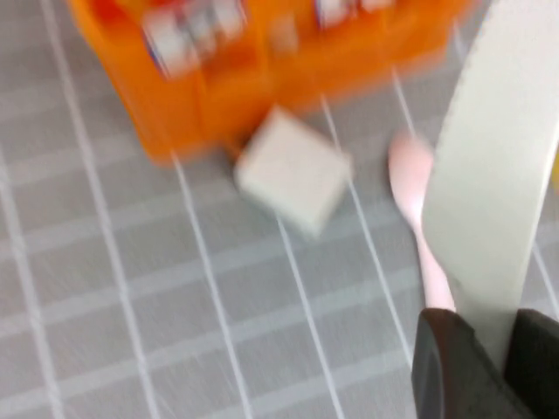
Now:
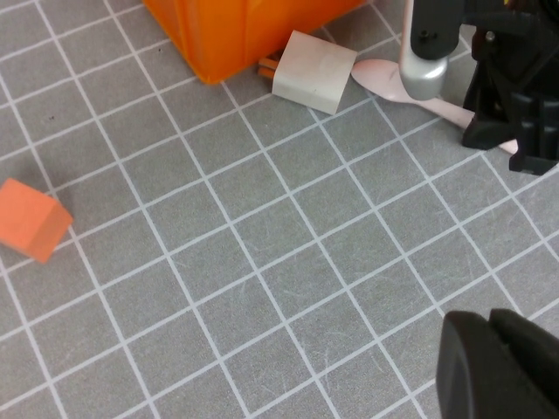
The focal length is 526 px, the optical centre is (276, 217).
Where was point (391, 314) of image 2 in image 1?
out of view
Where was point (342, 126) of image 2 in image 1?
[317, 258]
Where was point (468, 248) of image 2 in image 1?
out of view
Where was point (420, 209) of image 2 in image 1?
[388, 387]
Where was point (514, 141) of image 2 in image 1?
hidden
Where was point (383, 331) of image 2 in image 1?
out of view
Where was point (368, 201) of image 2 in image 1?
[325, 363]
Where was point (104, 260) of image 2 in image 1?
out of view
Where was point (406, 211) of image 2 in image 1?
[369, 387]
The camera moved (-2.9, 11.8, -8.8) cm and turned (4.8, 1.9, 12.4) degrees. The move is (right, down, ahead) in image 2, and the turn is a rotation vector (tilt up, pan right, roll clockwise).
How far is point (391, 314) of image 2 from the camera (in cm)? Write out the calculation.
Same point in image 1: out of view, so can't triangulate
Estimated depth ≈ 36.6 cm
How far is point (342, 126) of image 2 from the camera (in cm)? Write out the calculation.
Same point in image 1: (317, 258)
Lens distortion: small
With the camera's turn undone = (317, 258) rotated by (-4.8, -1.9, -12.4) degrees = (313, 294)
Disparity in y = 294 − 126 = 168 px
Pixels from centre = 294 − 217 = 77 px
Depth = (focal length × move down − pixels from centre × move ahead) ÷ disparity = (526 × 11.8 − 77 × (-8.8)) ÷ 168 = (6206.8 − (-677.6)) ÷ 168 = 6884.4 ÷ 168 = 41.0 cm
